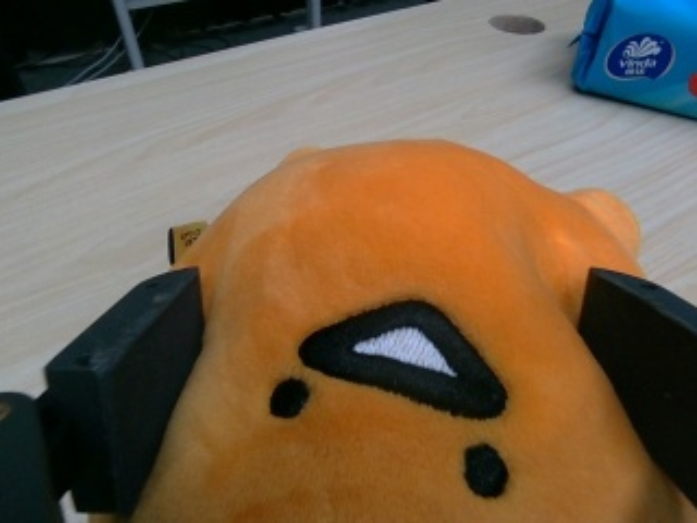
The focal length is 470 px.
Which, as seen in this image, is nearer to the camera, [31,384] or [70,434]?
[70,434]

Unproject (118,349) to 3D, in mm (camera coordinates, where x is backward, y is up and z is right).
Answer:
(-62, -12, -30)

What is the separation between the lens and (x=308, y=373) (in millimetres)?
70

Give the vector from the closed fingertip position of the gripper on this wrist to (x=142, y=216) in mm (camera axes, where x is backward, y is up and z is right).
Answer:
(-118, 29, -110)

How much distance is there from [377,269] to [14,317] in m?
0.180

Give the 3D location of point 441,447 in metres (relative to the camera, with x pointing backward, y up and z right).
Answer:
(-0.065, -0.026, 0.013)

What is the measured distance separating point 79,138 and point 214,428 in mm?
271

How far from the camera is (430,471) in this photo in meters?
0.064

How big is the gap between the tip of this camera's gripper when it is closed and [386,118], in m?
0.211

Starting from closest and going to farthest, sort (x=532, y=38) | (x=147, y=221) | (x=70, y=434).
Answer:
(x=70, y=434)
(x=147, y=221)
(x=532, y=38)

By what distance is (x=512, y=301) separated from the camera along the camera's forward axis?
0.240ft

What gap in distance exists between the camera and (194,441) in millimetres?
68

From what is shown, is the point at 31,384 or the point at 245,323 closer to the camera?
the point at 245,323

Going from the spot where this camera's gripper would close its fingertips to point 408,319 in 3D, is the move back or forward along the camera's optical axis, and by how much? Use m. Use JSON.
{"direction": "back", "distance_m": 0.042}

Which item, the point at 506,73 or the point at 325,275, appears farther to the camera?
the point at 506,73

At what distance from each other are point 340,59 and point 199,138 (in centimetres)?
14.0

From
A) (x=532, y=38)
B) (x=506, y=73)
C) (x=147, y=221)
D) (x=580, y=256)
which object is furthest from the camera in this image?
(x=532, y=38)

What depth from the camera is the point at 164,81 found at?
33.1cm

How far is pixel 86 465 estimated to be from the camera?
61 millimetres

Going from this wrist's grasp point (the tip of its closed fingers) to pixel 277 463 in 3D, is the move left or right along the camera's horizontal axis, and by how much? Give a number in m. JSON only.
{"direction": "left", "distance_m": 0.019}

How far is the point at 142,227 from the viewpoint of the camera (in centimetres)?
22.5

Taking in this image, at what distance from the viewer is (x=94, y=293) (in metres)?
0.197

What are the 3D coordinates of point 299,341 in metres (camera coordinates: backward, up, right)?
(-0.072, -0.012, -0.007)

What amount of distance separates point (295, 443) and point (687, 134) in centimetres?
33.3

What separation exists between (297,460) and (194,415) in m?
0.018

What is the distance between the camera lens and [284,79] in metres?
0.336
